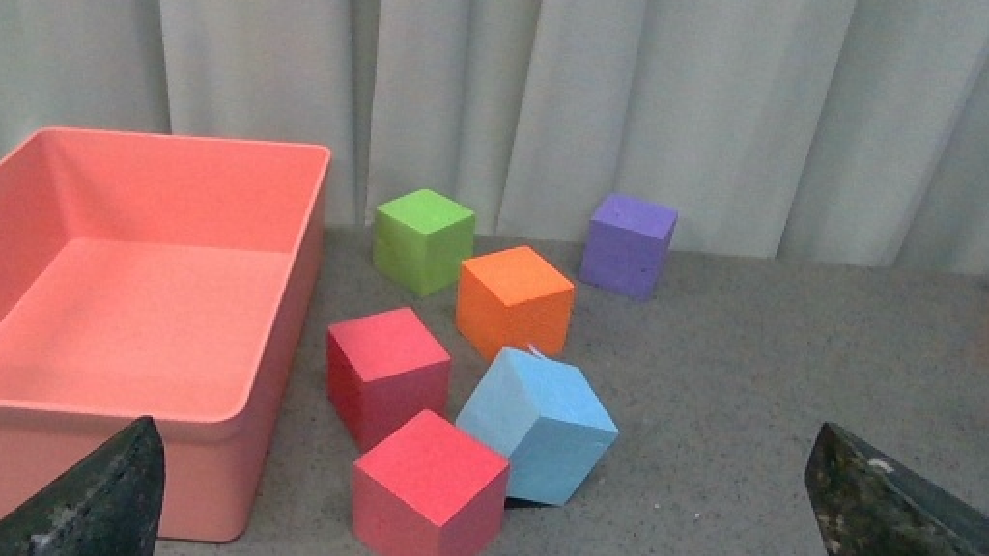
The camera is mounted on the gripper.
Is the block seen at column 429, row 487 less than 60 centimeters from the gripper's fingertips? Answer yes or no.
yes
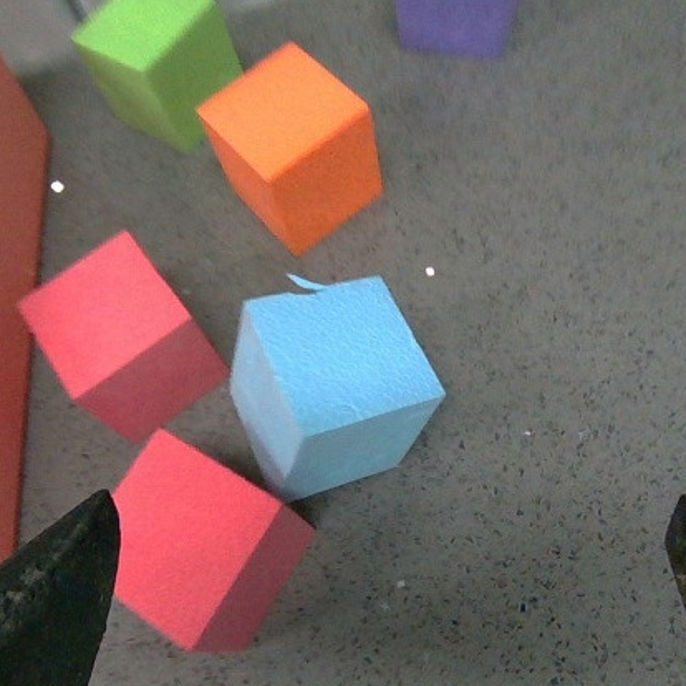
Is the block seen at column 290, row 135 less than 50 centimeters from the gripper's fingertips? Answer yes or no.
yes
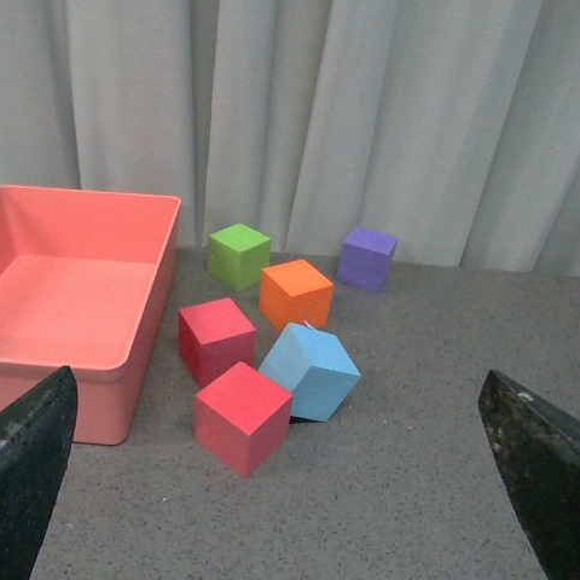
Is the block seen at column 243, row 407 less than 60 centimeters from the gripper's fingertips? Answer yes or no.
yes
